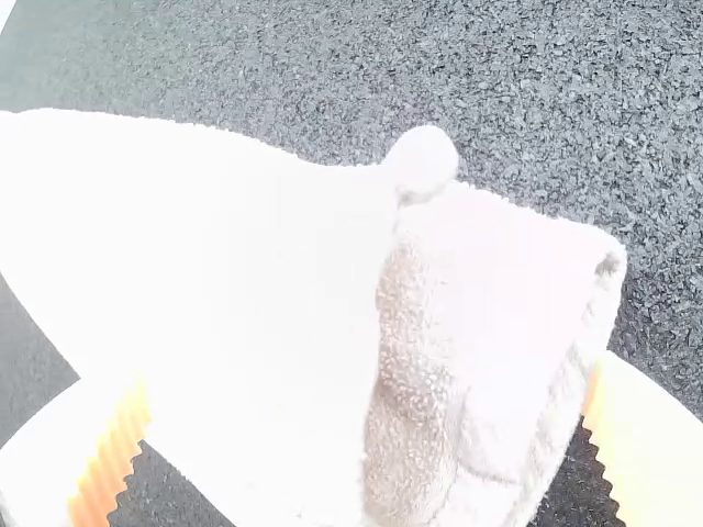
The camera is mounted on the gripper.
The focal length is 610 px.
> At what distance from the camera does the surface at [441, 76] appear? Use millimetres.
approximately 150 mm
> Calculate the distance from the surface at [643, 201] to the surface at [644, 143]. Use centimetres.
approximately 1.3 cm
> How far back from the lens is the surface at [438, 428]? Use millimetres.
approximately 116 mm
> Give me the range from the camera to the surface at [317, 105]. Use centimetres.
approximately 17.4 cm
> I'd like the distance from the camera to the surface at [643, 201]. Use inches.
approximately 4.5 in
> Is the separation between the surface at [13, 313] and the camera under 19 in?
yep
